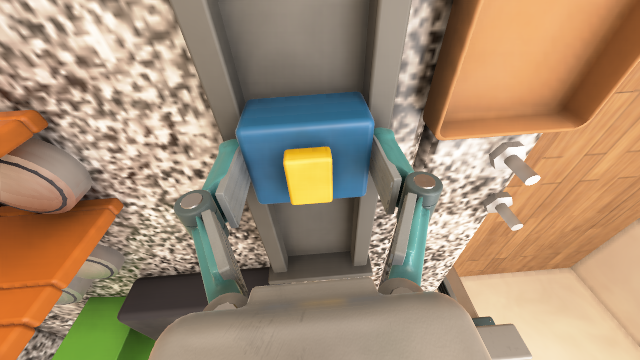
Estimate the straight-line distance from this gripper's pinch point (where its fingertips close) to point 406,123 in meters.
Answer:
0.084

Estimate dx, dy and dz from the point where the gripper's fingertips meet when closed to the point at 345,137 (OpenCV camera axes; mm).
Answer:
(19, -10, -15)

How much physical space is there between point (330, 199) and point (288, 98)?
6.3 cm

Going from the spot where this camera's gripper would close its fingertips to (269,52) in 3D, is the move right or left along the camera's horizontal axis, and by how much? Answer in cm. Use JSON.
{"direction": "left", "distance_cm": 2.0}

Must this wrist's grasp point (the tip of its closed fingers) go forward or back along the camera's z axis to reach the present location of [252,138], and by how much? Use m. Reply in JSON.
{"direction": "back", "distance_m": 0.018}

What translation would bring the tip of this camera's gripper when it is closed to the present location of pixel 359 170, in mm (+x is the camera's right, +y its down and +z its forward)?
(29, 6, 1)

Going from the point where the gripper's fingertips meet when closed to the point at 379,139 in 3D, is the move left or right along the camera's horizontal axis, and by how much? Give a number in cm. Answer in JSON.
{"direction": "right", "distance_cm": 3.8}

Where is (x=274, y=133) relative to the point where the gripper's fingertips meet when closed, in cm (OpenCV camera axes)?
(-1.6, -1.2, -1.9)

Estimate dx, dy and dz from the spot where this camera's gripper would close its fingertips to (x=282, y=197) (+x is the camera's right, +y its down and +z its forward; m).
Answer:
(-0.017, 0.022, 0.012)

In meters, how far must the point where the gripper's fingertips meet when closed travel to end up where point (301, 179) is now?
0.018

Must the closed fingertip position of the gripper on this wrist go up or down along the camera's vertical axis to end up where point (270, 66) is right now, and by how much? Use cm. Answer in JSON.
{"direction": "up", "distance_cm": 5.1}

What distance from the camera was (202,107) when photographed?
15.5cm

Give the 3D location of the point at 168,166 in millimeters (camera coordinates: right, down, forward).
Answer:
(-117, -10, 185)

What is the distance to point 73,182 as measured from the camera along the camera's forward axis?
172mm

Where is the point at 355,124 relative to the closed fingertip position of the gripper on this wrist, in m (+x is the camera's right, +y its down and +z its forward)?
(0.024, -0.016, -0.019)

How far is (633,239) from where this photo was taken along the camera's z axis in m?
1.998

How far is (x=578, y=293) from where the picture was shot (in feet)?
7.679

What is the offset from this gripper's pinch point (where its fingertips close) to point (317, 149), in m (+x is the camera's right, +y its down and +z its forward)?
(0.005, -0.004, -0.015)

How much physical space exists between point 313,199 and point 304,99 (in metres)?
0.057

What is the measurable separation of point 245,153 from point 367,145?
2.50 inches
